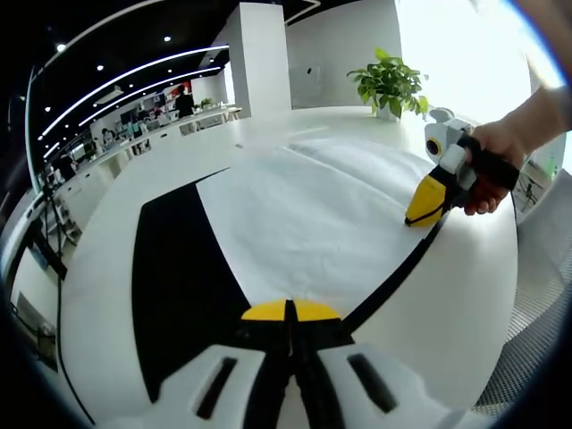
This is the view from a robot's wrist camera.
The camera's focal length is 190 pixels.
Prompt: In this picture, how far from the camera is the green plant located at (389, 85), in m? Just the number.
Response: 0.584

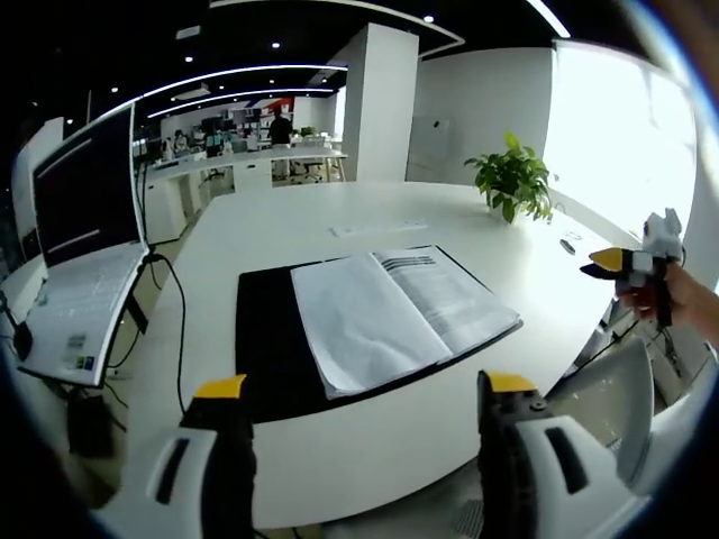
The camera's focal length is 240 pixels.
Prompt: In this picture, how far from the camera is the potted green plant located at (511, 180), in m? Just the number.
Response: 0.739

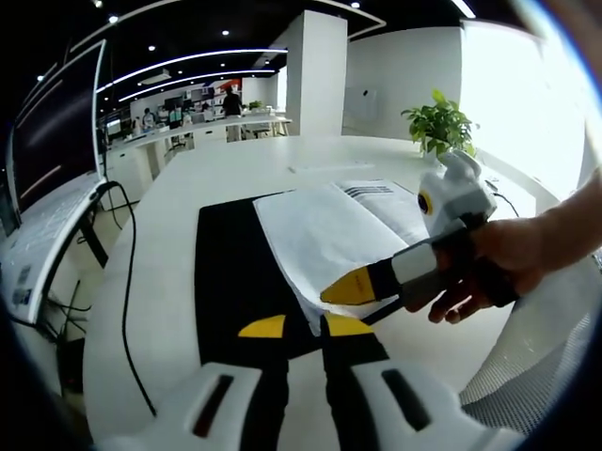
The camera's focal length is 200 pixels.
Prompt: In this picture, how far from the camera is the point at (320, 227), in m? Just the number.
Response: 0.314

